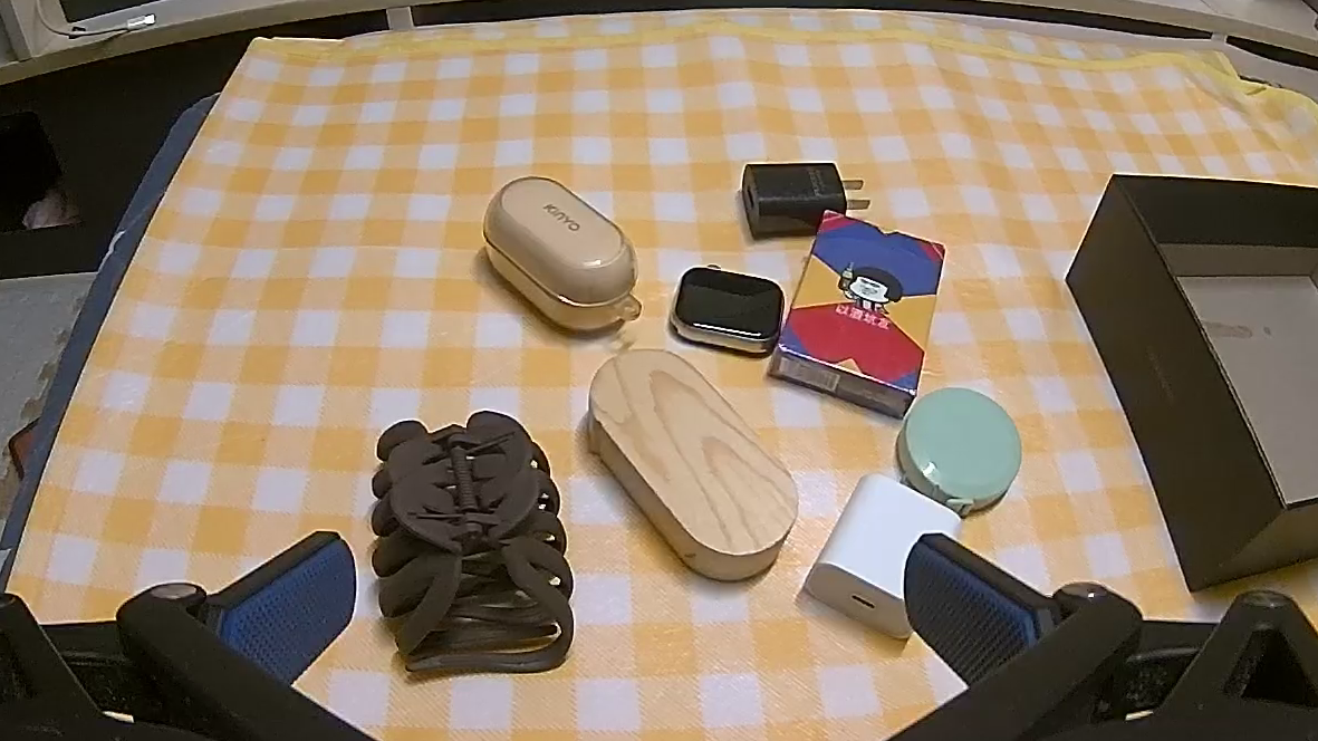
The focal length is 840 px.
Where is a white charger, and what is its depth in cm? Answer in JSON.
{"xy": [857, 571], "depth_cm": 25.1}
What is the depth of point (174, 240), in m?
0.351
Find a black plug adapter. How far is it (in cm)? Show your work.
Position in the image: (789, 199)
Endpoints: (743, 201), (849, 196)
Span in the image = √((849 − 743)² + (201 − 196)²) = 106 px
Real span ≈ 5.0 cm
Distance from the camera = focal length × real span / span in the image = 840 × 5.0 / 106 = 39.6 cm
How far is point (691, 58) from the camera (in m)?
0.450
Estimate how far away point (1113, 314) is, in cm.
32.7
